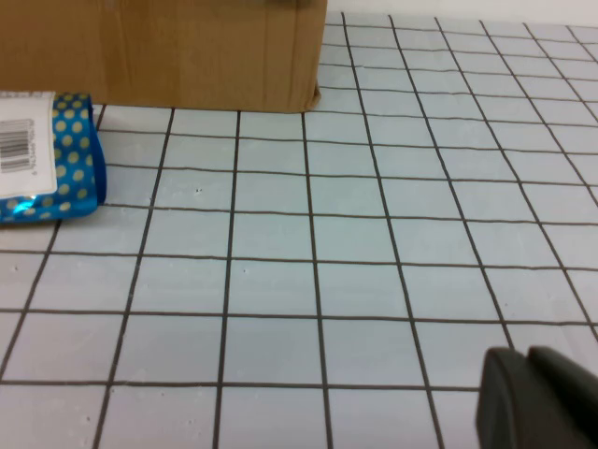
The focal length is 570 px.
> Let me know how far beyond the point at <45, 407> the point at <77, 272> sits along the viewing direction. [centimetres] Tell me briefly.
Close to 5.4 cm.
> Between the point at <123, 423> and the point at <181, 78>, which is further from where the shot was taken? Answer in a sentence.
I think the point at <181, 78>.
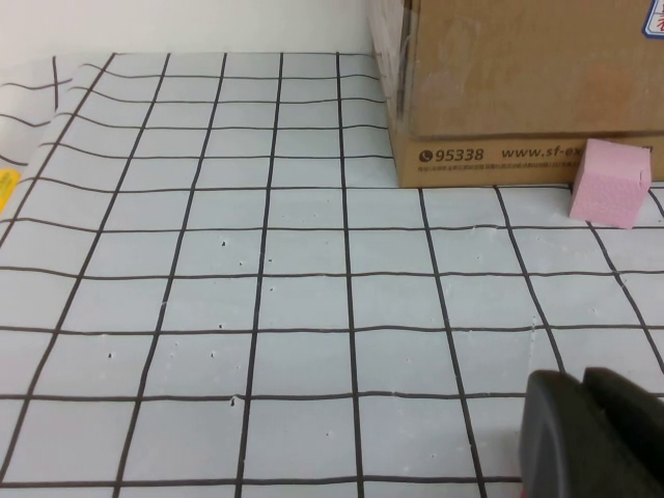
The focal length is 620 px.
> Let me know how far beyond the point at <552, 368> the point at <384, 246> sits along the viewing direction. [centimetres] Tell me briefly.
Close to 6.7 cm.
> Between the point at <19, 38> and the point at <387, 211>, which is further from where the shot was taken? Answer in a sentence.
I think the point at <19, 38>.
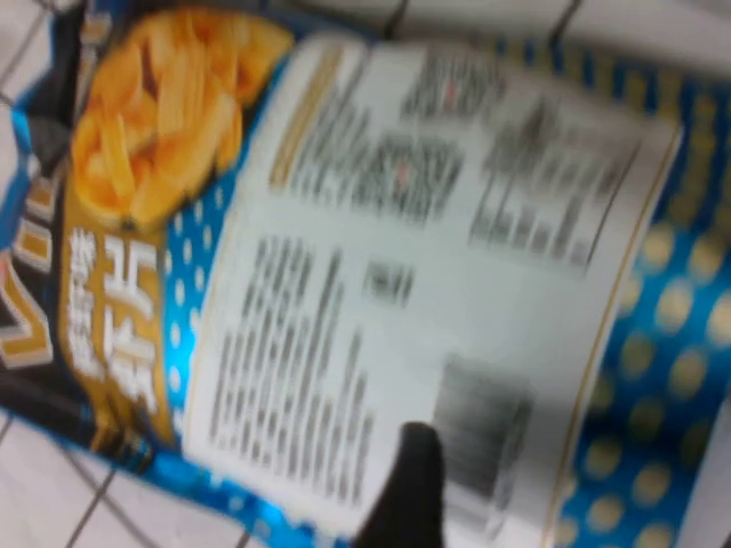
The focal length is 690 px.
> Between the point at <300, 83> and the point at <393, 493>, which is further from where the shot was taken? Answer in a sentence.
I think the point at <300, 83>.
